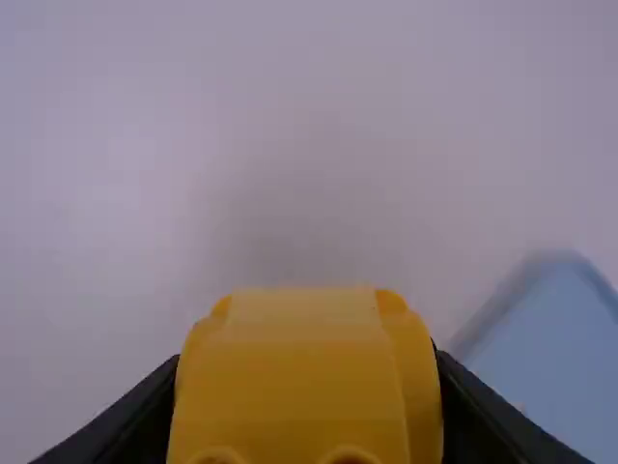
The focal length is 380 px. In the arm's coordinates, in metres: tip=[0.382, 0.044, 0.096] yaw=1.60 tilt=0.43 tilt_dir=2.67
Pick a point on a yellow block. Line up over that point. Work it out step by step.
Yellow block: at (299, 376)
Spot straight below the gripper: (312, 375)
Gap right in the image ≈ -0.008 m
Gap up in the image ≈ 0.012 m
Image right, in the arm's axes = (cos(yaw), sin(yaw)) = (cos(1.60), sin(1.60)) = (-0.029, 1.000)
Image up, in the arm's axes = (-sin(yaw), cos(yaw)) = (-1.000, -0.029)
Move = gap right · image right + gap up · image up = -0.008 · (-0.029, 1.000) + 0.012 · (-1.000, -0.029) = (-0.012, -0.008) m
New position = tip + move = (0.382, 0.044) + (-0.012, -0.008) = (0.370, 0.036) m
Distance to move = √((-0.012)² + (-0.008)²) = 0.014 m
Lined up already (within 0.02 m)? 0.014 < 0.02, so yes
